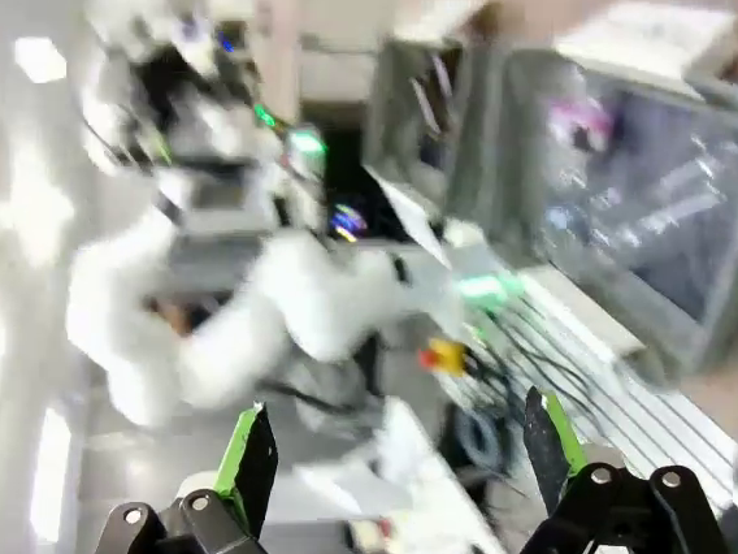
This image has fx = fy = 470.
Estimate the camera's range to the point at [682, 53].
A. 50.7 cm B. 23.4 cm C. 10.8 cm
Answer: B
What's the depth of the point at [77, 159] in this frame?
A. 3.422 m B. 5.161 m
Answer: A
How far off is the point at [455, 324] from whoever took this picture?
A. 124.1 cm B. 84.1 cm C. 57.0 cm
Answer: B
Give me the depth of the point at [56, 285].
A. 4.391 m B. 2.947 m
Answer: B
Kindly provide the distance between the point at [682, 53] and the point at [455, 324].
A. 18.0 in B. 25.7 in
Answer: B
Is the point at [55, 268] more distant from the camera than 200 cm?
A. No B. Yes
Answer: B
